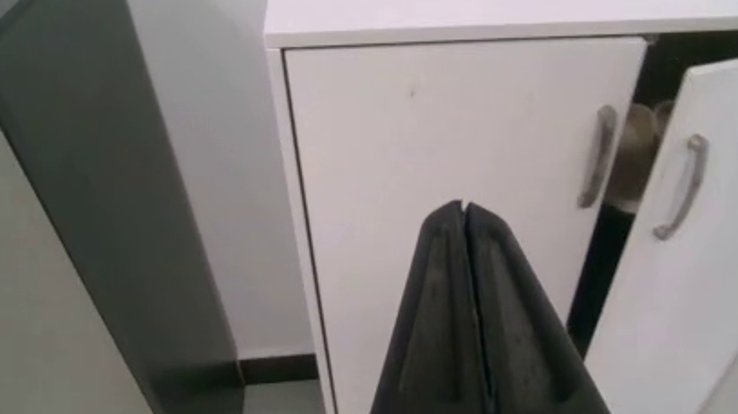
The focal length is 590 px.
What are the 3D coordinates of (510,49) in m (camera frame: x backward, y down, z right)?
(-0.405, -0.106, 0.096)

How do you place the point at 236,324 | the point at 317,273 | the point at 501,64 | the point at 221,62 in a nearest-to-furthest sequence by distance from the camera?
the point at 501,64, the point at 317,273, the point at 221,62, the point at 236,324

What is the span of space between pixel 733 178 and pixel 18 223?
0.57m

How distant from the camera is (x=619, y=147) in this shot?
46.0 centimetres

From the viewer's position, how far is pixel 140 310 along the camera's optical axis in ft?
2.07

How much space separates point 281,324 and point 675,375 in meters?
0.62

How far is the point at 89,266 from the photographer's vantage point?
1.730 ft

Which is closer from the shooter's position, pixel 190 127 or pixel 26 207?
pixel 26 207

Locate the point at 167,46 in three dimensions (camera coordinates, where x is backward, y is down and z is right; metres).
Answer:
(-0.701, -0.180, -0.226)

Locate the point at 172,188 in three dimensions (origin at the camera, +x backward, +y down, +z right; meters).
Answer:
(-0.768, -0.021, -0.245)

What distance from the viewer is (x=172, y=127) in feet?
2.52

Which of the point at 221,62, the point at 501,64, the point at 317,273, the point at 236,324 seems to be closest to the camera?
the point at 501,64

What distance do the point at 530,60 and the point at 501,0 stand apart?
1.91 inches

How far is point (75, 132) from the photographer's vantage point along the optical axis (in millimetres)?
523

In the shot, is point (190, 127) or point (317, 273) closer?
point (317, 273)

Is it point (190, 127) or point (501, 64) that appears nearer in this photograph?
point (501, 64)

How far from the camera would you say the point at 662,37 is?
1.382 feet

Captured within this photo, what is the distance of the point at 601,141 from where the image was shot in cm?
45.0

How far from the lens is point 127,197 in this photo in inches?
24.57

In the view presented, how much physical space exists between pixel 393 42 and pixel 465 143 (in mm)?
96

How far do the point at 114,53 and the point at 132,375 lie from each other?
323mm

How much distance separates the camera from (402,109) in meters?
0.43

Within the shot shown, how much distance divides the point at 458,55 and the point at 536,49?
0.176 feet
